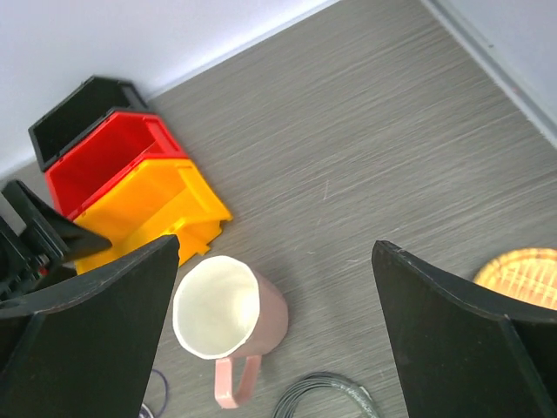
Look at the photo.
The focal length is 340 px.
Query: Tell the distance of the fingers tips to the pink-handled mug. (in inches) Format: JSON
Result: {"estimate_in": 8.5}
Query: Tell the distance of the fingers tips to the yellow bin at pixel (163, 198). (in inches) Format: JSON
Result: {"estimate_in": 14.5}
